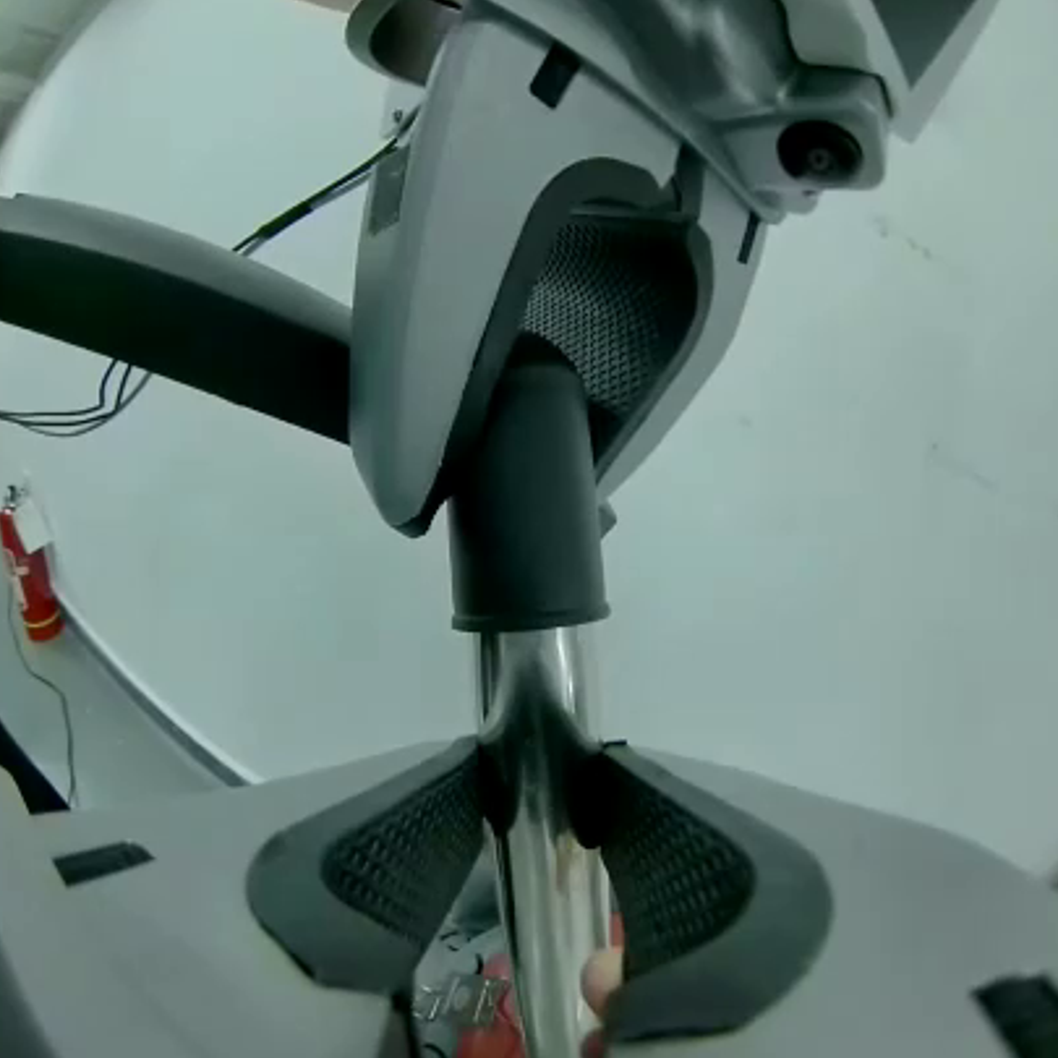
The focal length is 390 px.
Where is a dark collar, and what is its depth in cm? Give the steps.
Location: (534, 508)
Endpoints: (451, 501), (594, 489)
Size in the image = √((594 - 451)² + (501 - 489)²) = 144 px
Actual size ≈ 4.0 cm
Distance from the camera = focal length × actual size / size in the image = 390 × 4.0 / 144 = 10.8 cm
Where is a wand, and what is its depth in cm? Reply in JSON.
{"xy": [547, 785], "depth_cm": 7.5}
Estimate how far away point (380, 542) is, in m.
0.331
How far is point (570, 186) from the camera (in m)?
0.073
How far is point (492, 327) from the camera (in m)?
0.084
